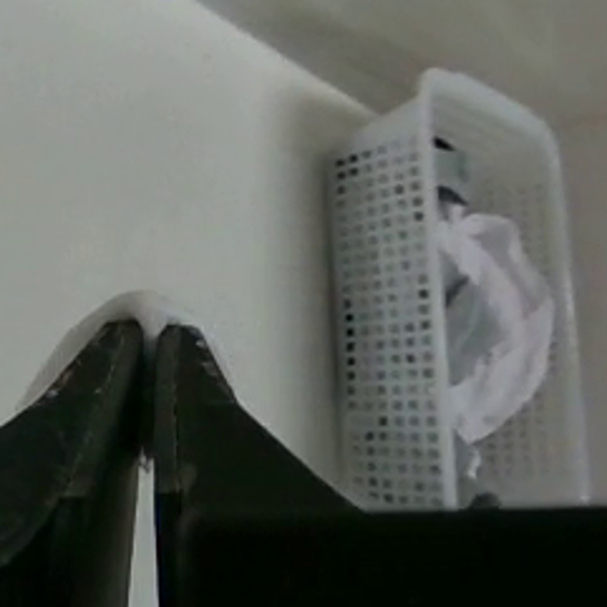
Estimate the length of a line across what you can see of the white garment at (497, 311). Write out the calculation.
True span ≈ 16.8 cm
Edge pixels: (490, 214), (506, 418)
Span in pixels = √((506 - 490)² + (418 - 214)²) = 205 px
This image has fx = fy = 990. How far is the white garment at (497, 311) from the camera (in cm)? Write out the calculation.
Distance from the camera = focal length · true span / span in pixels = 990 · 16.8 / 205 = 81.1 cm
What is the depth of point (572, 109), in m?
0.86
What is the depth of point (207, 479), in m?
0.09
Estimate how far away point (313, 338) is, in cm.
71.8
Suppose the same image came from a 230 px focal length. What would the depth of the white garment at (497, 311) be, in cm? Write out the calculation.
Distance from the camera = focal length · true span / span in pixels = 230 · 16.8 / 205 = 18.8 cm
